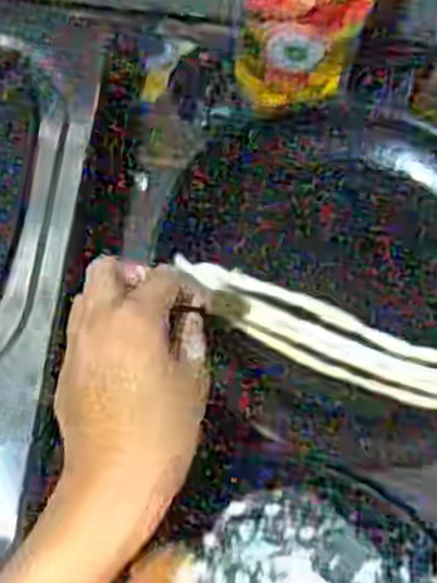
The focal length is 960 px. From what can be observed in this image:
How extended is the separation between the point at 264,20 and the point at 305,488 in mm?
294

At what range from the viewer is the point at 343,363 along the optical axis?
25.15 inches

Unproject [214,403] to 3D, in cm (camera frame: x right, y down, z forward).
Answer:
(-0.4, 6.8, 61.5)

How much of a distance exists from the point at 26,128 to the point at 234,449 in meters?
0.237

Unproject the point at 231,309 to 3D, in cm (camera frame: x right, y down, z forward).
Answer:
(0.8, 1.0, 63.9)

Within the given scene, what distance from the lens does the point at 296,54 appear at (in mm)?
641

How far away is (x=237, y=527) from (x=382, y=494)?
0.089 m

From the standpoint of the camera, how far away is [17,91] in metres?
0.595

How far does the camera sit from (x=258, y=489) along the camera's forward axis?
23.77 inches

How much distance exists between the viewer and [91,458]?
42.8 cm

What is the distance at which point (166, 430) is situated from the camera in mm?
435

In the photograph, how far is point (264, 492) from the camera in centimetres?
60.3

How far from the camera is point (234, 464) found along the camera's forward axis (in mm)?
607

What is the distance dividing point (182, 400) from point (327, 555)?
204 mm

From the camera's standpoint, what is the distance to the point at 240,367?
0.627 m

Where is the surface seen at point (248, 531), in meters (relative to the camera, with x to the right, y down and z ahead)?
(0.016, 0.140, 0.597)
